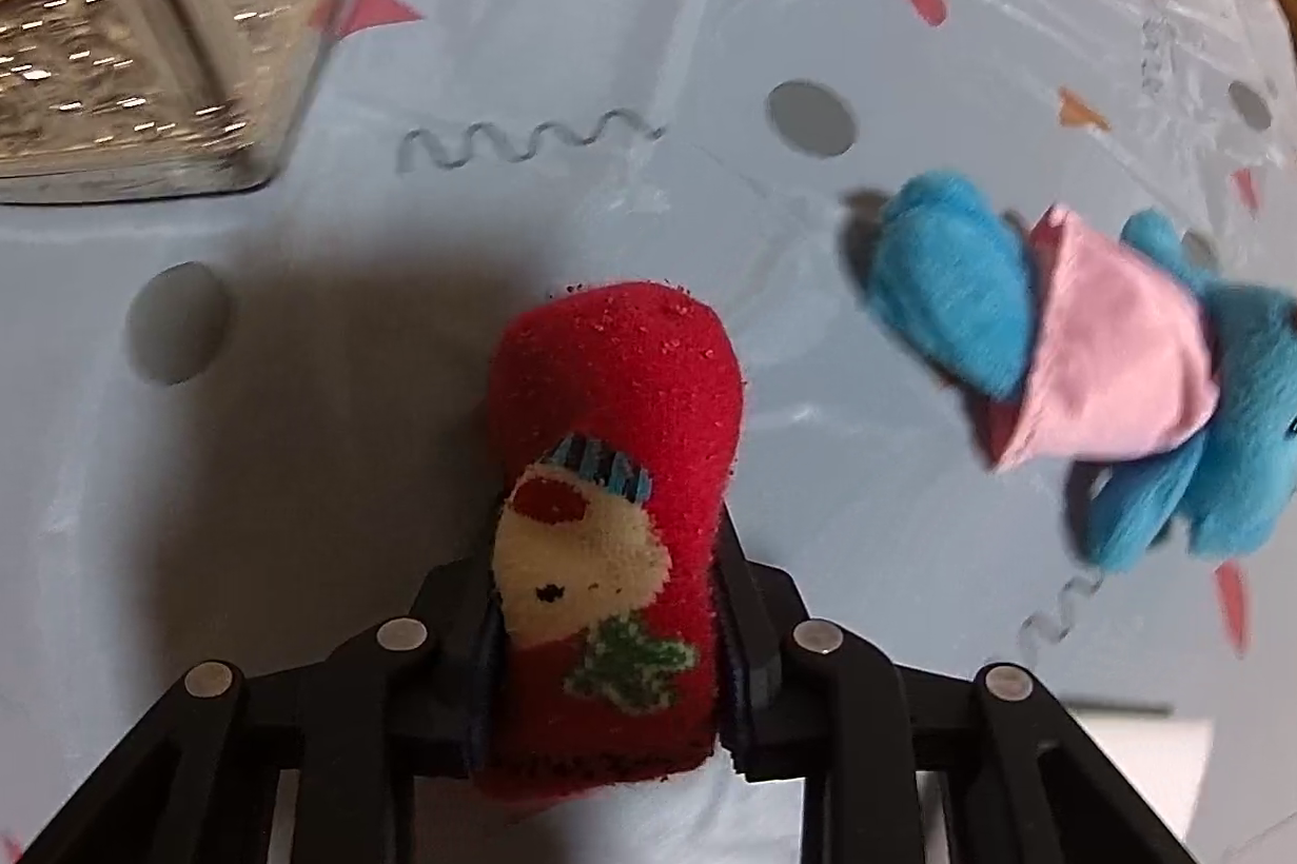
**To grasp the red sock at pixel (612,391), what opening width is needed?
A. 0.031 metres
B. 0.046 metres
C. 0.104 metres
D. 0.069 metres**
A

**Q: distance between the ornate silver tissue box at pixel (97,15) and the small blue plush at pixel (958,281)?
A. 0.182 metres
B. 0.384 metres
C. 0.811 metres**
A

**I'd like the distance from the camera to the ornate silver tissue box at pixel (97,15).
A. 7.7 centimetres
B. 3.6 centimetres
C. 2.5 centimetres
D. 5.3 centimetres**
A

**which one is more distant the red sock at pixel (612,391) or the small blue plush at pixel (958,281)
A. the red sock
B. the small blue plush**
B

